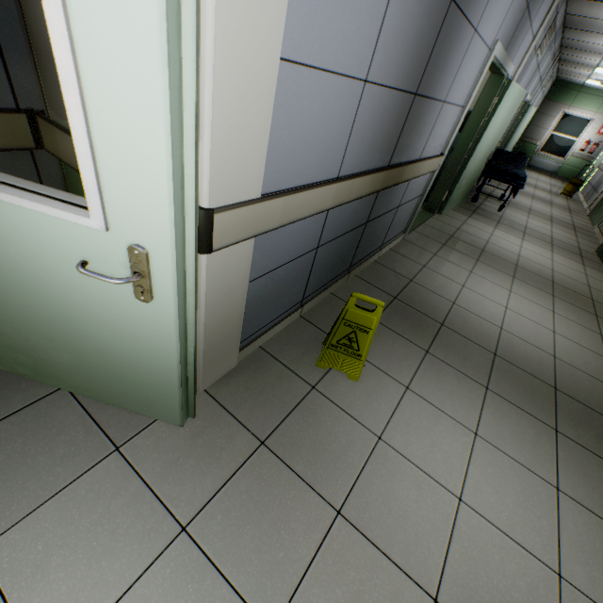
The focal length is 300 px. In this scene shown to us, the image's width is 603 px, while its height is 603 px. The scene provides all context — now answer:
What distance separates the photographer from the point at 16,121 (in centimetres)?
147

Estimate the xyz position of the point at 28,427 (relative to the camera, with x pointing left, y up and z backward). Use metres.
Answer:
(1.31, -0.61, -1.45)

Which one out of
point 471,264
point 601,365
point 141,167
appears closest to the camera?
point 141,167

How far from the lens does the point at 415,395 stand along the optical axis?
2139 millimetres

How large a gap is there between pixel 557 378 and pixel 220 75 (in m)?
3.32

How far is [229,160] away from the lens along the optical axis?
106 centimetres

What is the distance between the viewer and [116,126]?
2.43 feet

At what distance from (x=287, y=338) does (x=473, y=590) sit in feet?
5.35

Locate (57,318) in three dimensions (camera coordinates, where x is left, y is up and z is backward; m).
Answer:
(1.01, -0.07, -1.25)

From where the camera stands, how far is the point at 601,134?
12.4 metres

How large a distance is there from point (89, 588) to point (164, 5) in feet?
5.83

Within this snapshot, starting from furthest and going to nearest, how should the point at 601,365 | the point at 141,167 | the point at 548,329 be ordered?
the point at 548,329 > the point at 601,365 > the point at 141,167

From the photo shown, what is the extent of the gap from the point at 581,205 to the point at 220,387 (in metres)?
12.9

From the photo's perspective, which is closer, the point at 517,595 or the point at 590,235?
the point at 517,595

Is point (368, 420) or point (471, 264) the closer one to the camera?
point (368, 420)

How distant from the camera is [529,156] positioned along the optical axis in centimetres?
1398

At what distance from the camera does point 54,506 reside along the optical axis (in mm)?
1252

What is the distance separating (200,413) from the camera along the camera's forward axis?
5.56ft

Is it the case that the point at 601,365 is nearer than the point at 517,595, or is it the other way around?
the point at 517,595

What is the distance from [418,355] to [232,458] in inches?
64.8

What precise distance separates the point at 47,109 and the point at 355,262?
8.14 feet

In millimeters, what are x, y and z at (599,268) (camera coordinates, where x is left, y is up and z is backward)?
(-5158, 562, -5215)

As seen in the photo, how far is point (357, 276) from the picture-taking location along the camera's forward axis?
10.6 feet
